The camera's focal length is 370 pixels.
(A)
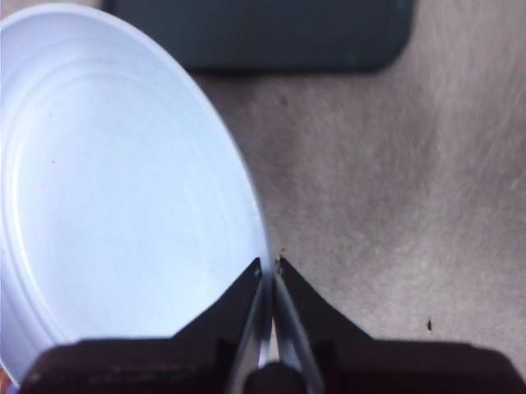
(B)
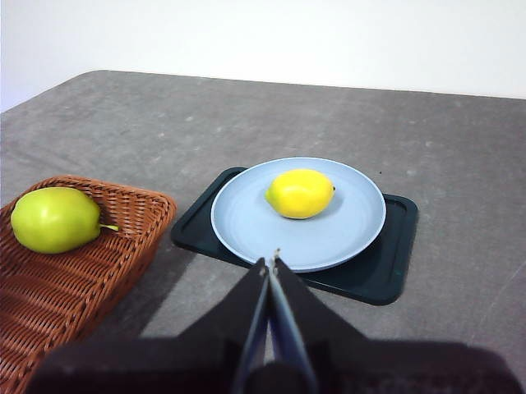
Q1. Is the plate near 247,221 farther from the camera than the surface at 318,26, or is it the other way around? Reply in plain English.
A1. Given the plate near 247,221 and the surface at 318,26, the farther one from the lens is the surface at 318,26.

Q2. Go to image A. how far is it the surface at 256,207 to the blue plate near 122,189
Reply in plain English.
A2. The actual distance between the surface at 256,207 and the blue plate near 122,189 is close to 87 mm.

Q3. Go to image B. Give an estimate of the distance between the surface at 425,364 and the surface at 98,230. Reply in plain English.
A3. A straight line from the surface at 425,364 to the surface at 98,230 would be 435 mm long.

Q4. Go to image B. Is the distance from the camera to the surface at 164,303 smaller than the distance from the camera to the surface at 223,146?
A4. yes

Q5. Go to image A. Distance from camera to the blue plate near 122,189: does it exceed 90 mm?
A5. yes

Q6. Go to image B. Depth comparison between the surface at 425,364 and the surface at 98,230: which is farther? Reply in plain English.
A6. For the surface at 425,364 versus the surface at 98,230, the deeper object is the surface at 98,230.

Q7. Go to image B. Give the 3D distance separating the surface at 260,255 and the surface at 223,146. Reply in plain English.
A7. The estimated distance from the surface at 223,146 to the surface at 260,255 is 263 mm.

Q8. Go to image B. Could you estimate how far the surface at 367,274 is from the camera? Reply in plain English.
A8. The z-distance from the camera to the surface at 367,274 is 368 mm.

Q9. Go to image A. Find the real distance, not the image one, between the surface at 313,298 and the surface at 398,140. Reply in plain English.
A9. Between the surface at 313,298 and the surface at 398,140, the distance is 155 mm.

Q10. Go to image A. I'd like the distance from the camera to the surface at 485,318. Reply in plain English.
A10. The range from the camera to the surface at 485,318 is 198 mm.

